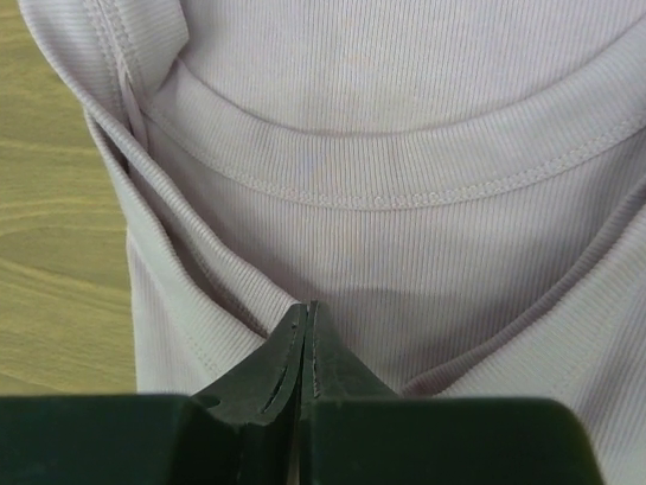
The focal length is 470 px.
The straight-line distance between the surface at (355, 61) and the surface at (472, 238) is 7.0 cm.
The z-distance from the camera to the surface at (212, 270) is 17.4 cm.
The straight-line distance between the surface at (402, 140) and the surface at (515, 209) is 4.2 cm.
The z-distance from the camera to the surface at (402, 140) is 15.4 cm.
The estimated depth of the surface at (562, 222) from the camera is 14.4 cm.
